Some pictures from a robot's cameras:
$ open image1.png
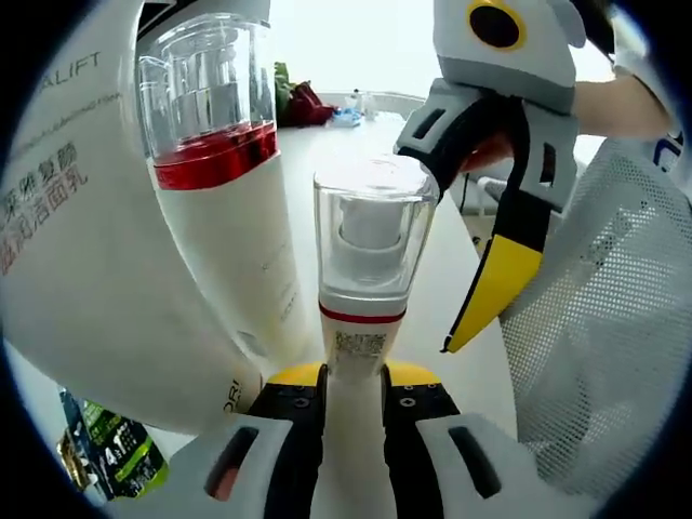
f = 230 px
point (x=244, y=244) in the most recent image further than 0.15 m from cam no
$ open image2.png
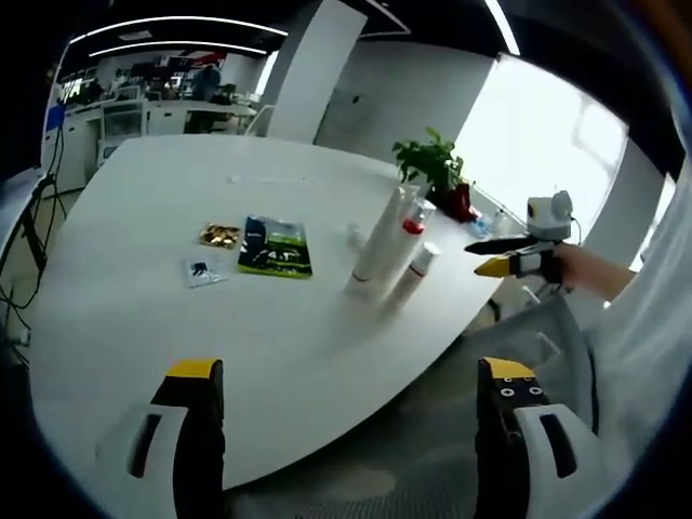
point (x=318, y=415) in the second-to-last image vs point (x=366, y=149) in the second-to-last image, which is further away point (x=366, y=149) in the second-to-last image
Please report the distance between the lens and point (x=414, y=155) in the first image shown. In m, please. approximately 0.098 m
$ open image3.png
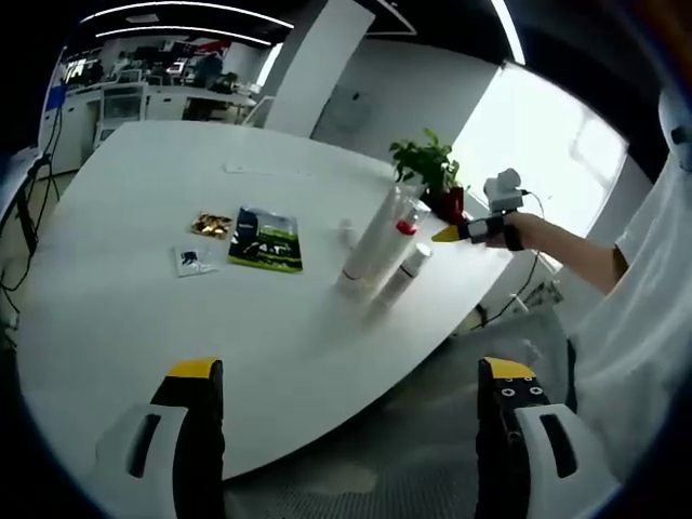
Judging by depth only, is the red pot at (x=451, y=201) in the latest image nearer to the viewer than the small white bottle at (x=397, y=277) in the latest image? no
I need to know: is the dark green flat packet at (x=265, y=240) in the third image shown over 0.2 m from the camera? yes
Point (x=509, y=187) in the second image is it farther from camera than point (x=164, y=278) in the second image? yes
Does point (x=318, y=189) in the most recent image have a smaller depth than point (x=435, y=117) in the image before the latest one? yes
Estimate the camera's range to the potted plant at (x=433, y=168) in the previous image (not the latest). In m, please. approximately 0.949 m
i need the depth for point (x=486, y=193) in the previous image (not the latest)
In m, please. approximately 2.109 m
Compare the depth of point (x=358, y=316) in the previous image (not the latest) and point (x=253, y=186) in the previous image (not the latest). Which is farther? point (x=253, y=186) in the previous image (not the latest)
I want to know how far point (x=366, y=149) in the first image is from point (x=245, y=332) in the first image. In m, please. approximately 0.498 m
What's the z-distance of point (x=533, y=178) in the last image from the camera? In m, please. approximately 1.690 m
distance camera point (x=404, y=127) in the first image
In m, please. approximately 0.105 m
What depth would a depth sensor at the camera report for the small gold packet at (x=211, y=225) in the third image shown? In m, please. approximately 0.330 m
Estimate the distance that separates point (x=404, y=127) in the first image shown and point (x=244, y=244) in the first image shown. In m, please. approximately 0.099 m
